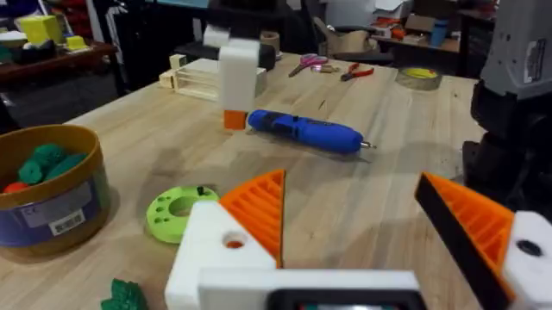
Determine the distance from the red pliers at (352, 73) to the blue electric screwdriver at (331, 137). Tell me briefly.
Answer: 40.7 centimetres
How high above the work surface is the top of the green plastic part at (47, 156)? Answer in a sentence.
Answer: Its top is 8.4 centimetres up.
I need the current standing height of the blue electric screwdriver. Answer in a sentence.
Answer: I'd say 4.3 centimetres.
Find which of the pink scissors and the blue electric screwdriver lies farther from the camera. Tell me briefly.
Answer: Farther: the pink scissors
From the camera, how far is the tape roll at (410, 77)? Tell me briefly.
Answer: Estimated at 77.6 centimetres.
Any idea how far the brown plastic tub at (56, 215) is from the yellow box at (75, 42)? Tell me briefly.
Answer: Looks like 140.3 centimetres.
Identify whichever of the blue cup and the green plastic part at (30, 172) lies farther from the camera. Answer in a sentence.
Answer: The blue cup is deeper.
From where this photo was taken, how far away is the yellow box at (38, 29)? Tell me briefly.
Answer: 133.7 centimetres.
